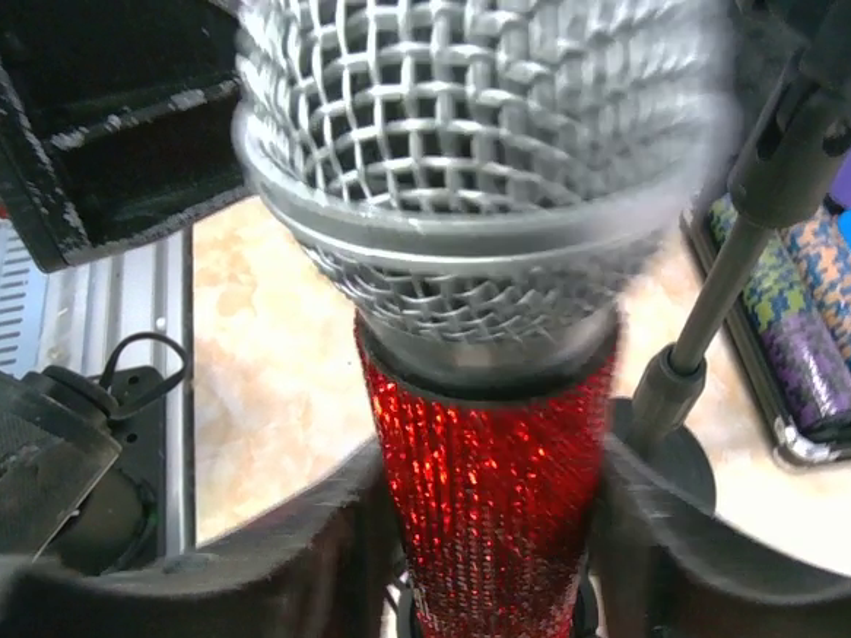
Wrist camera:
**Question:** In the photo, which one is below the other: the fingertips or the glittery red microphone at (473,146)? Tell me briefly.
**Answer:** In the photo, the fingertips are below the glittery red microphone at (473,146).

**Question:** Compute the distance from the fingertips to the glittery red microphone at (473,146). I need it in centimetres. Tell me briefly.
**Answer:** Looks like 10.1 cm.

